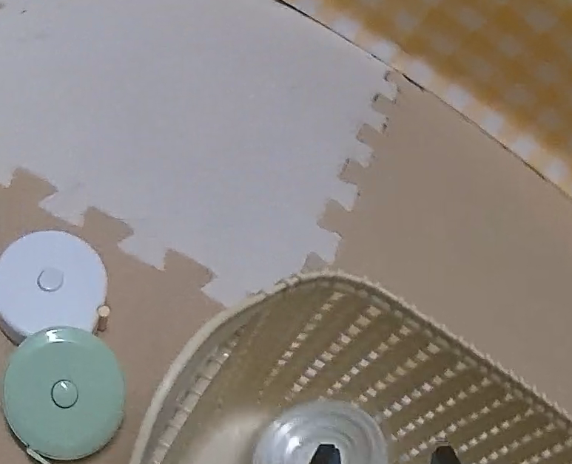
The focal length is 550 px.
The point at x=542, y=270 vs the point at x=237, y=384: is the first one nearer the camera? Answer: No.
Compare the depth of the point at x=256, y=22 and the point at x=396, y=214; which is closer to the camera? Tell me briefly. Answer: The nearer one is the point at x=396, y=214.
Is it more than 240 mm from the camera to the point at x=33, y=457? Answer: No.
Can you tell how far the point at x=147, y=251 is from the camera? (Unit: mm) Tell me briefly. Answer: Roughly 264 mm.
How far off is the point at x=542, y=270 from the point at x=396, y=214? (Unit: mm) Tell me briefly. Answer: I'd say 136 mm.
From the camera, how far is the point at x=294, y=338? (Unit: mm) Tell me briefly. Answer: It's about 195 mm away.
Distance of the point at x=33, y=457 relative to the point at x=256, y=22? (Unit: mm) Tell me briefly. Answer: Straight line: 354 mm.
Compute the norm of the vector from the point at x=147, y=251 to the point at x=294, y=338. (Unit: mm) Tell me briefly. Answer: The distance is about 103 mm.
